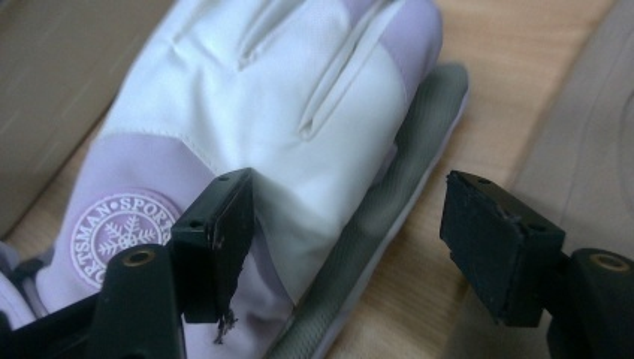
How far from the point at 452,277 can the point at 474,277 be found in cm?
4.2

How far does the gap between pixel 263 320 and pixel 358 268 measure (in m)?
0.043

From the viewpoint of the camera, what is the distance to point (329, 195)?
0.090 meters

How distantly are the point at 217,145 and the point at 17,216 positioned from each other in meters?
0.194

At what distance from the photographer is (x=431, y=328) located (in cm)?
11.6

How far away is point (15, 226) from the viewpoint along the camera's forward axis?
0.204m

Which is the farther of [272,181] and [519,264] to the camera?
[272,181]

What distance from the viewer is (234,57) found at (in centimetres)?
9.4

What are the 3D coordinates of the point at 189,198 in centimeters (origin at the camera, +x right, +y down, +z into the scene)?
(-3.6, 0.5, 9.2)

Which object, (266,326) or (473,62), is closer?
(266,326)

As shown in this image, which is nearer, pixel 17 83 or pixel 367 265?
pixel 367 265

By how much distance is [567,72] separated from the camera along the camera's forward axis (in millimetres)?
133

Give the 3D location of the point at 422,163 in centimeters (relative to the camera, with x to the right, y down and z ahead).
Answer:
(4.2, -0.6, 12.6)

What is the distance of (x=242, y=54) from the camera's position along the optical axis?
0.307 ft

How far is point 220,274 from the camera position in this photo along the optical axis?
70mm

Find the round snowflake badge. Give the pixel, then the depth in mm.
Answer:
(123, 231), 92 mm

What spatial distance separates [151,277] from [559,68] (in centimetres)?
16.6

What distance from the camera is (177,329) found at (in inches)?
1.93
